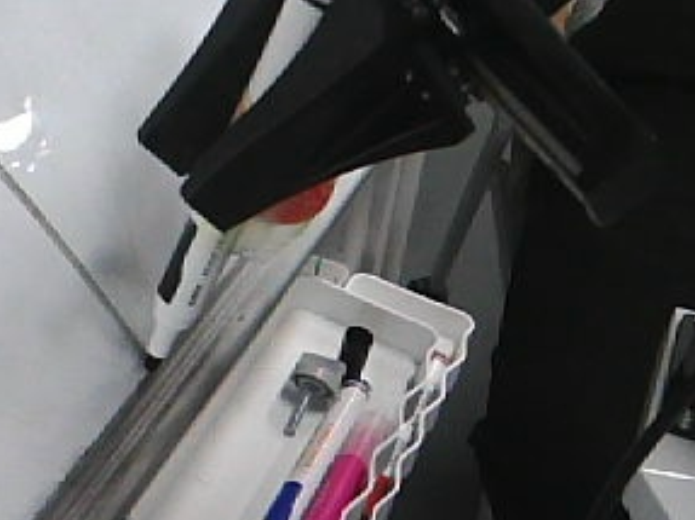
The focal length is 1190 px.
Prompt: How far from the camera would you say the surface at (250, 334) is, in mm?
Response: 390 mm

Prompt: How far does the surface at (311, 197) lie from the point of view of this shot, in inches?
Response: 12.5 in

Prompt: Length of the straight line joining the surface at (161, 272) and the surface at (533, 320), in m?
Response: 0.666 m

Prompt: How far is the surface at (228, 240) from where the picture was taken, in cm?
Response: 32.1 cm

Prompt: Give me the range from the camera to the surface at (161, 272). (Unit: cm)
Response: 37.0 cm

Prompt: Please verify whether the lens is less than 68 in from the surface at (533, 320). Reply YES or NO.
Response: YES

